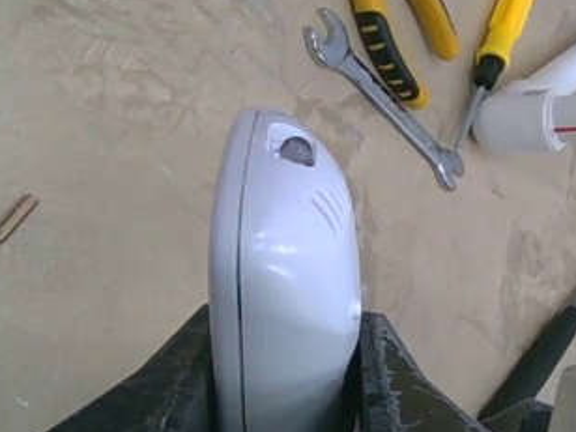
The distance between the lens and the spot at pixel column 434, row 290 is 42 centimeters.
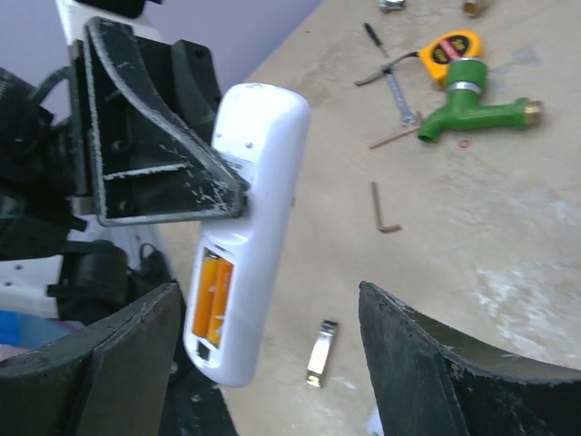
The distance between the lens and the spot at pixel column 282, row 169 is 16 centimeters.
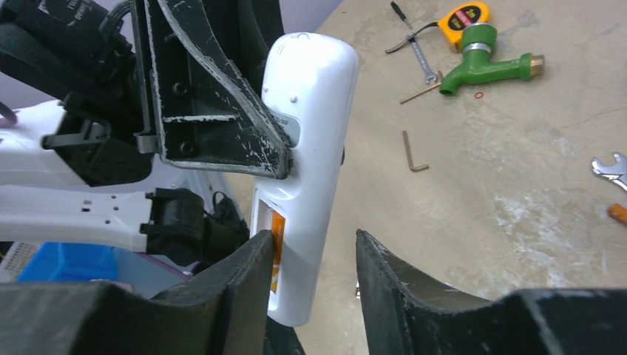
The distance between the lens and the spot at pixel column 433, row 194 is 36 centimeters.
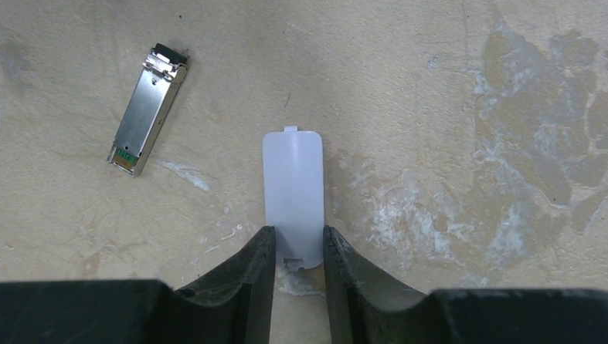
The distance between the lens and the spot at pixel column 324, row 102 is 15 centimeters.
